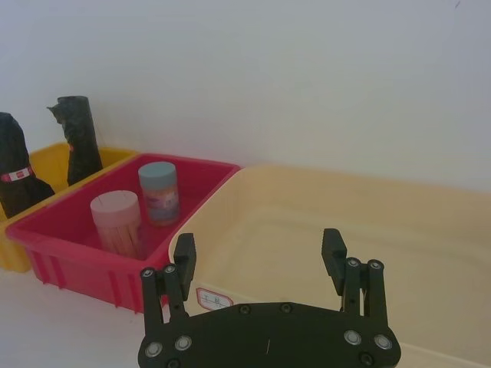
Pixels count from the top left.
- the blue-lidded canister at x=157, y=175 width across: 4.5cm
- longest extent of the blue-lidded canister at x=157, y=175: 8.7cm
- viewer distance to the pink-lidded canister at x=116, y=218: 31.3cm
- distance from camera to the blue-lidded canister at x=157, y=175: 38.8cm
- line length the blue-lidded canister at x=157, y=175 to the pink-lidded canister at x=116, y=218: 9.0cm
